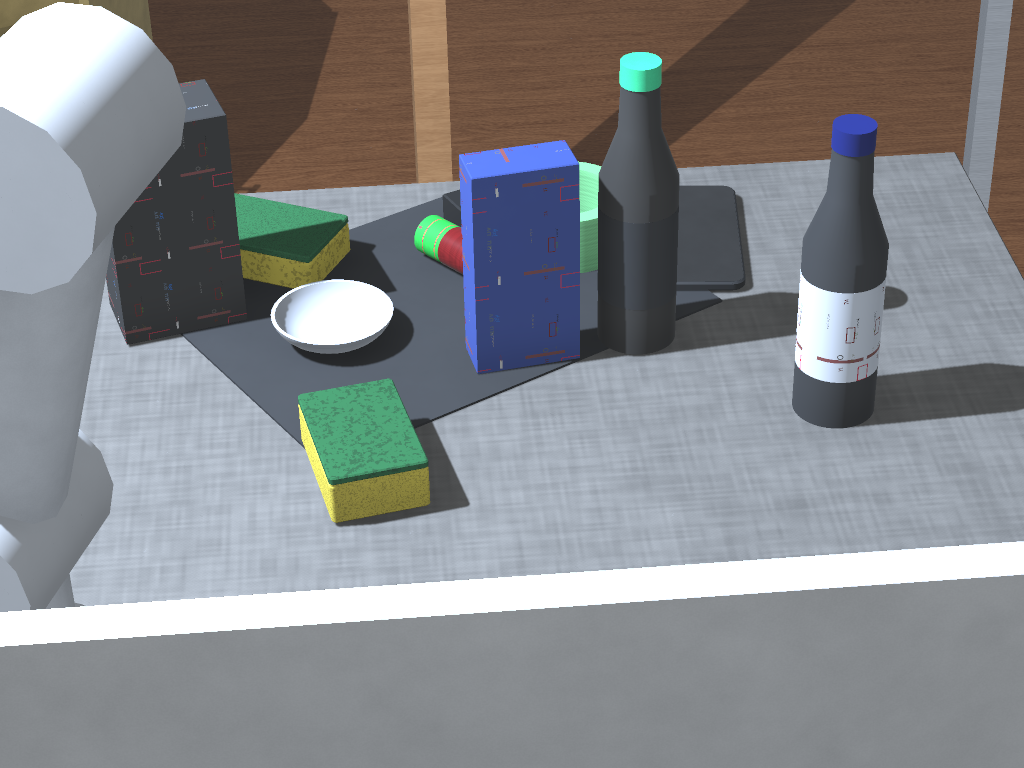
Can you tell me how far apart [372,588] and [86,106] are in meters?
0.342

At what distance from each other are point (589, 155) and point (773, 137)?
1.065 feet

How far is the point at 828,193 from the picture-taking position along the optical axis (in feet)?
4.883

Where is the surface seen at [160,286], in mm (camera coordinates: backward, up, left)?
(-1656, 75, 269)

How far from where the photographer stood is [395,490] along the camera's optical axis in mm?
1480

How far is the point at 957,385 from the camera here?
5.285 feet

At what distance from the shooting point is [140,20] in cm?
337.6

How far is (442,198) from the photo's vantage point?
185.6 cm

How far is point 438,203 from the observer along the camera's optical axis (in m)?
1.849

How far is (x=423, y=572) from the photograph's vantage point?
1441mm

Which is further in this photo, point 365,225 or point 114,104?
point 365,225

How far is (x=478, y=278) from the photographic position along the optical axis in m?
1.584

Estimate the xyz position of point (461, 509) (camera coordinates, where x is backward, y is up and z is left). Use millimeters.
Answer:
(-1497, -87, 35)

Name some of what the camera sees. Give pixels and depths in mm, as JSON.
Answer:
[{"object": "box", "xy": [181, 236], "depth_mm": 1640}, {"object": "sponge", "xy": [364, 450], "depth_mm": 1486}]

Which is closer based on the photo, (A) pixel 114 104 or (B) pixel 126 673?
(B) pixel 126 673

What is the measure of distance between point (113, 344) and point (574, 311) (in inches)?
14.22

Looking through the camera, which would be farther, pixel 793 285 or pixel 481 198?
pixel 793 285

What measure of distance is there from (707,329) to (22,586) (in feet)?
2.173
